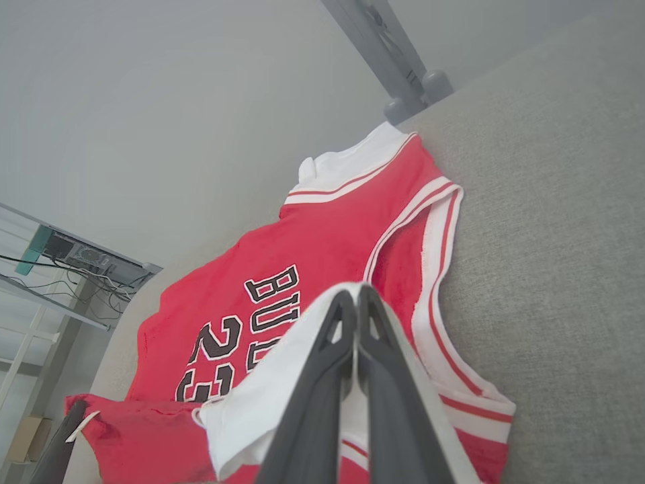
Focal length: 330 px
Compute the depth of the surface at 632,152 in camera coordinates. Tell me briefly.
Around 5.7 in.
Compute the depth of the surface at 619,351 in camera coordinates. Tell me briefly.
Around 4.6 in.
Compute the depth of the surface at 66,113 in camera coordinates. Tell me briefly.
Around 23.8 in.
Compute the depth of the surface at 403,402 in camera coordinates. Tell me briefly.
Around 2.5 in.
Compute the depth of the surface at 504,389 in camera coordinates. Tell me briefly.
Around 5.5 in.
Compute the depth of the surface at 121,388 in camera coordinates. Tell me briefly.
Around 18.4 in.
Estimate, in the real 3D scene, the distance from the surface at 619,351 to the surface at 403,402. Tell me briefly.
About 4.5 in apart.
